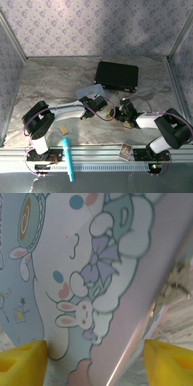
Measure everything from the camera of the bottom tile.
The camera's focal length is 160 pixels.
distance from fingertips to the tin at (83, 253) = 5.6 centimetres.
